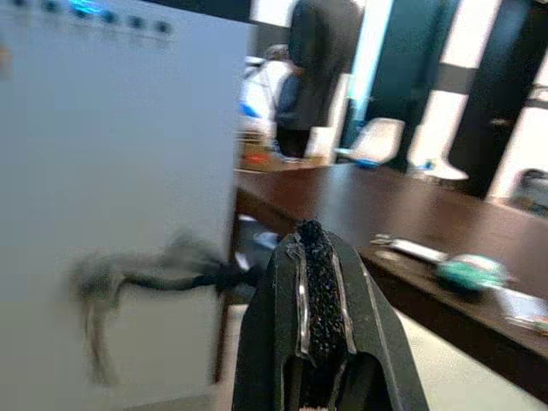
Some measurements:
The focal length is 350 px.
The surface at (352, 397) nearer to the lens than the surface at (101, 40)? Yep
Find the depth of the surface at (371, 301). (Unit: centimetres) 7.9 cm
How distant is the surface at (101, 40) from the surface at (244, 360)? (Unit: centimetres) 65.6 cm
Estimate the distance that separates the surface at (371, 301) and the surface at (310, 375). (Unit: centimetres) 2.1 cm
